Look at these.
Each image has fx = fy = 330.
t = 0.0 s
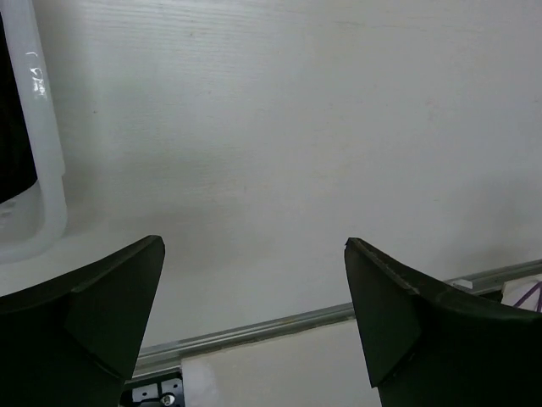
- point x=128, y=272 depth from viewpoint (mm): 116
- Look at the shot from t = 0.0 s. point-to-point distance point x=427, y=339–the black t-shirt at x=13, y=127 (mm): 345
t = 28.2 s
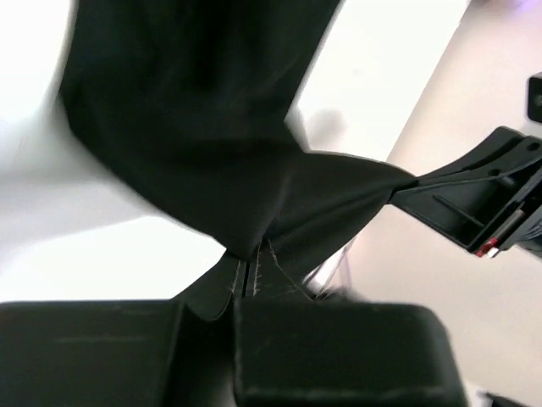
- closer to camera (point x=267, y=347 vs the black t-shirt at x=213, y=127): point x=267, y=347
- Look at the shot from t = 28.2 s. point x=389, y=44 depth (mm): 416
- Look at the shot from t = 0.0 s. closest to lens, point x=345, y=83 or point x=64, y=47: point x=64, y=47
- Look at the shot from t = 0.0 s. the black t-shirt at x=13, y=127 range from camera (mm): 285
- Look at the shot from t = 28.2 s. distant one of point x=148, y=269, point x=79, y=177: point x=148, y=269
